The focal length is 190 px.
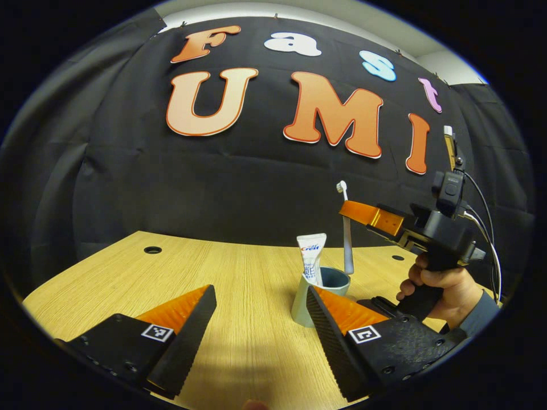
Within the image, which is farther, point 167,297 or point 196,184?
point 196,184

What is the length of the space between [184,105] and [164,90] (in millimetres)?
142

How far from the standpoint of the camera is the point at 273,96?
0.516m

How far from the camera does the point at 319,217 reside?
25.23 inches

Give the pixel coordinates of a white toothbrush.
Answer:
[347, 233]

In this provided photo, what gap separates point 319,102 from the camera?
0.530 m

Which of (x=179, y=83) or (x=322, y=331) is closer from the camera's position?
(x=322, y=331)

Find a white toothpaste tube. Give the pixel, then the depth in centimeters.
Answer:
(311, 259), 27.5 centimeters

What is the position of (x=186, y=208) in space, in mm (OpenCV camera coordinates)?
(-306, 14, 591)

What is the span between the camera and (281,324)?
0.830 ft

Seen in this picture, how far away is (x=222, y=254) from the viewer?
0.530m

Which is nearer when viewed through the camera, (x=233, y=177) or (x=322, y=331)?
(x=322, y=331)

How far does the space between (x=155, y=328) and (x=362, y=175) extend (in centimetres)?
70.8

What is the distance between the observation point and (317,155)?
1.909ft

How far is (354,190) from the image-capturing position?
62.6 cm

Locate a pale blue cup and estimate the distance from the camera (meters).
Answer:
(299,310), 0.263 meters

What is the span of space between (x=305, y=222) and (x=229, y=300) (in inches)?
16.35

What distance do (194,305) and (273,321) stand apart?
0.745 ft

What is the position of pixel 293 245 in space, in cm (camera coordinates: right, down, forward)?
(7.7, 17.2, 66.1)

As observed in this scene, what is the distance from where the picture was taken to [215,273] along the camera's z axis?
405mm

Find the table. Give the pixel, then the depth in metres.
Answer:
[213, 267], 0.433 metres
